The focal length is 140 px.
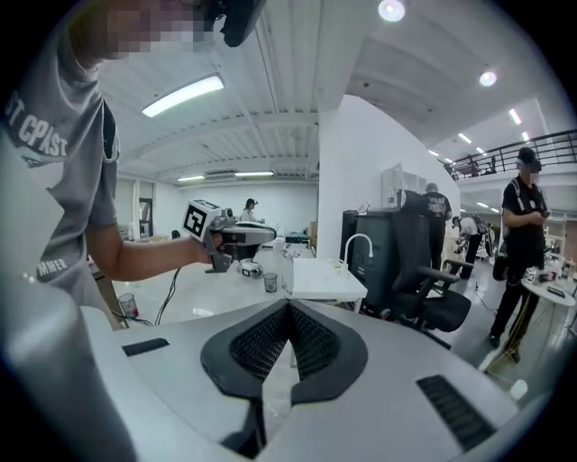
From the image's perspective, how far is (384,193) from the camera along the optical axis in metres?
2.121

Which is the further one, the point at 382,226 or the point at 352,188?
the point at 352,188

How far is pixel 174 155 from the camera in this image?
2650 millimetres

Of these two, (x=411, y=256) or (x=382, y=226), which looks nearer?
(x=411, y=256)

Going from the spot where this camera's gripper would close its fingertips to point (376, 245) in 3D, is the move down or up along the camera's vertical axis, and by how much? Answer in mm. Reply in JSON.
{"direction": "down", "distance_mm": 76}

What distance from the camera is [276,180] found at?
4.286m

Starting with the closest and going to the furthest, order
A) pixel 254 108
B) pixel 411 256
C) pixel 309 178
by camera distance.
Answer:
pixel 411 256
pixel 254 108
pixel 309 178

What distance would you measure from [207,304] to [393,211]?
95.38 inches

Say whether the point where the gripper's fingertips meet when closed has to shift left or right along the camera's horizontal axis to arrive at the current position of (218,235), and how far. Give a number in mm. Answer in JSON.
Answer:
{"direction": "left", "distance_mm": 132}

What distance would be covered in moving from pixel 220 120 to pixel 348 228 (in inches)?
103.60

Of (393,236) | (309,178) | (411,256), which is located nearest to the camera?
(411,256)

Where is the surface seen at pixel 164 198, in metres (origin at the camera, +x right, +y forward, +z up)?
(-4.640, 3.925, 1.248)

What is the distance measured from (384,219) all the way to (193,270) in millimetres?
3518

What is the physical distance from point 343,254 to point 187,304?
2.217 meters

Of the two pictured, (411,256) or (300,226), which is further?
(300,226)

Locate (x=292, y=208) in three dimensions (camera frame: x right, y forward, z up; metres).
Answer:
(0.102, 4.484, 0.757)

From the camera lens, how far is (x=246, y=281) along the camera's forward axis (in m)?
2.389

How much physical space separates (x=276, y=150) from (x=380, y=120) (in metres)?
2.381

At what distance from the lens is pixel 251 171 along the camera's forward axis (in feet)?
12.220

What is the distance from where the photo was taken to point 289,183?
438.1 cm

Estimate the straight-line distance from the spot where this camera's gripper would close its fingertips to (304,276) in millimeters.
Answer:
957

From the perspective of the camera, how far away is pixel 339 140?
4.503 feet

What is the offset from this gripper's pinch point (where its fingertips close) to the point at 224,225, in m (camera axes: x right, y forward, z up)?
(-0.124, 0.154, 0.066)

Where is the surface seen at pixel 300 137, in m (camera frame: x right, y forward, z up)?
(0.225, 2.425, 1.899)

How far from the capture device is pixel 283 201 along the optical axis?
4.466 metres

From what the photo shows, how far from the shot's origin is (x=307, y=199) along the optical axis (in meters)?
4.433

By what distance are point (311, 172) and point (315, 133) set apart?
1.869m
